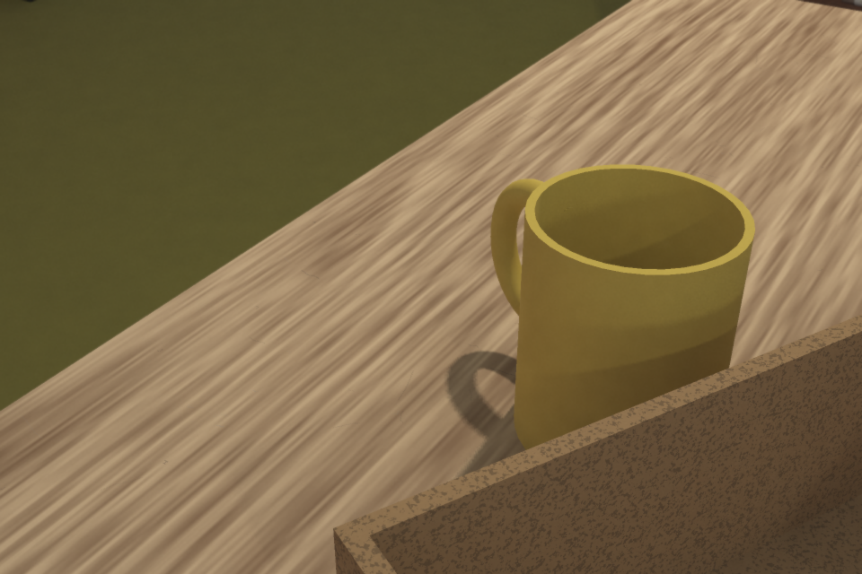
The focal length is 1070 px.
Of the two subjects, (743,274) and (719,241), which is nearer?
(743,274)

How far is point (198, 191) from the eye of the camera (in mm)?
1904

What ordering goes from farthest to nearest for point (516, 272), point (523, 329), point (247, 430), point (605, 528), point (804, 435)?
point (516, 272) → point (247, 430) → point (523, 329) → point (804, 435) → point (605, 528)

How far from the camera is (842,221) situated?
50.0 centimetres

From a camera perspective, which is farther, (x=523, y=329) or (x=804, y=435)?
(x=523, y=329)

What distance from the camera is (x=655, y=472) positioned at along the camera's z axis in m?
0.276

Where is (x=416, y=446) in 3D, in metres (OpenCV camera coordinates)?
(-0.005, 0.055, 0.367)

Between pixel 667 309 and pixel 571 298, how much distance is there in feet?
0.092

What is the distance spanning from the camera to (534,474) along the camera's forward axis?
0.250m

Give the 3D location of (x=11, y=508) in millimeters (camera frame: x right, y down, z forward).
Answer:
(-134, 71, 342)

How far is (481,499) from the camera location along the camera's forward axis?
244 mm

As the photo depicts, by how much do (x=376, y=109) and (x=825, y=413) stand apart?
1956 mm

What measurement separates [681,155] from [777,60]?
16.2 cm

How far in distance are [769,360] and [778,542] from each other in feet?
0.242

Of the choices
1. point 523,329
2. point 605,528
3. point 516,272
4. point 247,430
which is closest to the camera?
point 605,528

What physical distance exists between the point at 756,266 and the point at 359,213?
0.182 metres

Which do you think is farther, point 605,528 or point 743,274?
point 743,274

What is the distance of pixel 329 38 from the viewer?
2.566m

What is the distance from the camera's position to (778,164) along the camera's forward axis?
550 millimetres

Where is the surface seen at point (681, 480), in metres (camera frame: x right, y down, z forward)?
(0.067, 0.051, 0.284)

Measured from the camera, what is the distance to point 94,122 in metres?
2.154

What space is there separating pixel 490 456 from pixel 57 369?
122.4 centimetres

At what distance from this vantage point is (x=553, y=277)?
32.0cm
